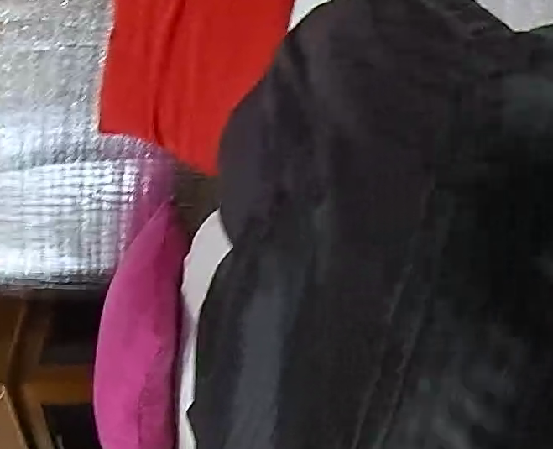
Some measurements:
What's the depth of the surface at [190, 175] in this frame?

103.2 cm.

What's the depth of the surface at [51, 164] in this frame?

95.9 cm.

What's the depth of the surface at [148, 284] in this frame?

71.8 cm.

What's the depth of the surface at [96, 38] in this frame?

85.1 cm.

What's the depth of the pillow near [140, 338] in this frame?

62.5 cm.

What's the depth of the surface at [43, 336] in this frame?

107.1 cm.

